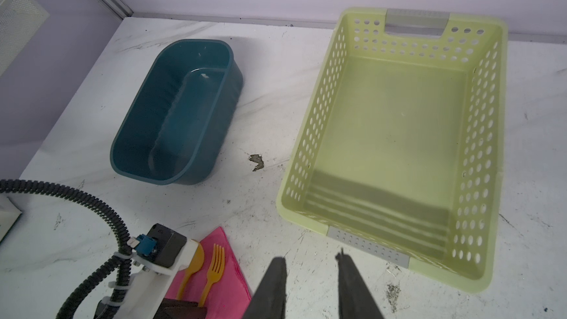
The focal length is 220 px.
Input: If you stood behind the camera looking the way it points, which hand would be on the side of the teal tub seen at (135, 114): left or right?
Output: left
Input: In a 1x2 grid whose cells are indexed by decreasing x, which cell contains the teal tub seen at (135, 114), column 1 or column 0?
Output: column 1
